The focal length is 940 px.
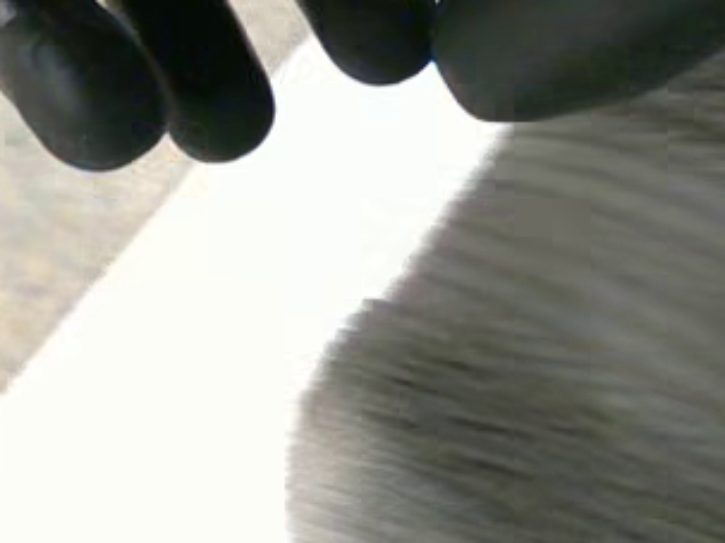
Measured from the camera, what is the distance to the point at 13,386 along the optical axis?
61.3cm

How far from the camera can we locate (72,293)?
61.6cm

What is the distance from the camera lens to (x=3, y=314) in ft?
1.982

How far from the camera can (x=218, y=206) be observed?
1.703 feet

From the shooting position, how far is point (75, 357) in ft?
1.846
